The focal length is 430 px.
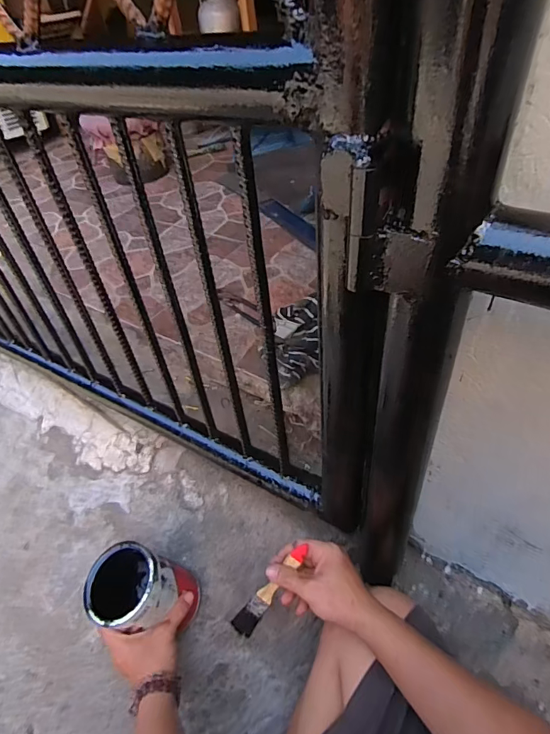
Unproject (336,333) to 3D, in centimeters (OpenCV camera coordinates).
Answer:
(4.8, -2.6, 33.0)

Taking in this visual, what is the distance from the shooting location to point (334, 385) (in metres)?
0.37

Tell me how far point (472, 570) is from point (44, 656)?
664 millimetres

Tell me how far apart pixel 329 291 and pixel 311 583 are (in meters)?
0.33

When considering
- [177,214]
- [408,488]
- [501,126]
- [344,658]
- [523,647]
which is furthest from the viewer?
[177,214]

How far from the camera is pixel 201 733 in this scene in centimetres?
57.5

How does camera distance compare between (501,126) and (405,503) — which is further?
(405,503)

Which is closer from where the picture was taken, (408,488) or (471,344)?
(471,344)

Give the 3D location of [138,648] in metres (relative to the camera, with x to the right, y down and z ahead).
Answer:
(-0.171, 0.351, 0.532)

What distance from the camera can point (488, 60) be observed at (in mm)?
189

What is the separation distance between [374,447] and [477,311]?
148mm

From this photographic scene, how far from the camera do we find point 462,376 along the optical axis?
404mm

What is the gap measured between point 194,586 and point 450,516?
38.4cm

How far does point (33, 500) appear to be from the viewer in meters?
0.82

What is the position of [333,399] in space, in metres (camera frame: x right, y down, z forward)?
(0.053, 0.029, 0.385)

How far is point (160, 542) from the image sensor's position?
2.335ft

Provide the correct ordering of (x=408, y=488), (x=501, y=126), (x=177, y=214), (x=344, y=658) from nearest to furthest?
(x=501, y=126)
(x=408, y=488)
(x=344, y=658)
(x=177, y=214)

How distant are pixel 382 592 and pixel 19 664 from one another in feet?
1.93

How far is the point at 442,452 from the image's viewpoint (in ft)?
1.59

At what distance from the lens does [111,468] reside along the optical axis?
2.606 ft

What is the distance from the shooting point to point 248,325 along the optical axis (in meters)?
0.92

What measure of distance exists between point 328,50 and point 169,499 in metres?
0.69
